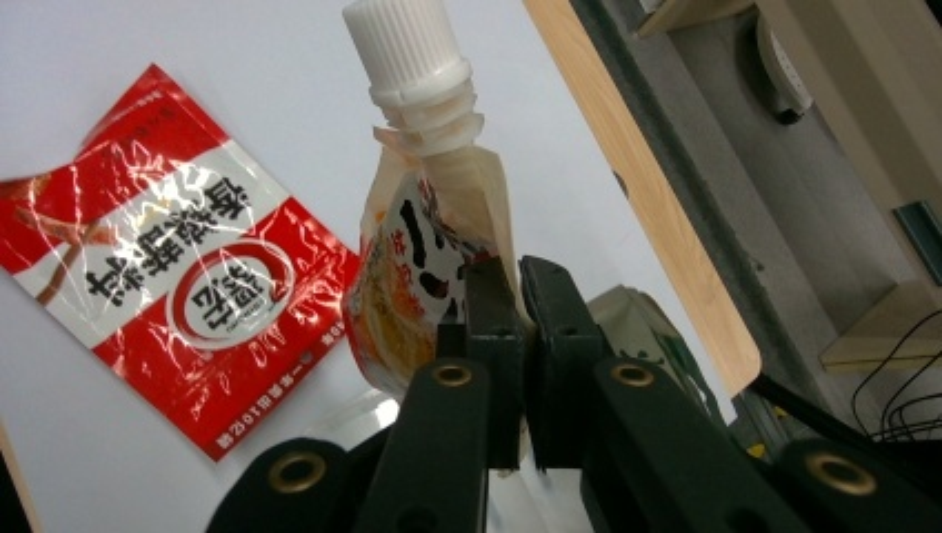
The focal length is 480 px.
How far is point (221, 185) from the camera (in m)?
0.334
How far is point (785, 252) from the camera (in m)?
1.493
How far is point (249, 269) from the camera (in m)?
0.331
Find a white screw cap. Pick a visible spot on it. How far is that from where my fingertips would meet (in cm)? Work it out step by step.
Where the fingertips would meet: pixel (508, 294), depth ≈ 11.2 cm
White screw cap: pixel (416, 67), depth ≈ 8.6 cm
Forward = object depth − fingertip depth = 8.6 − 11.2 = -2.6 cm
Right of the fingertips ≈ -1.8 cm
Down from the fingertips ≈ -4.2 cm
Straight-line distance = √(forward² + right² + down²) = √((-2.6)² + (-1.8)² + (-4.2)²) = 5.3 cm
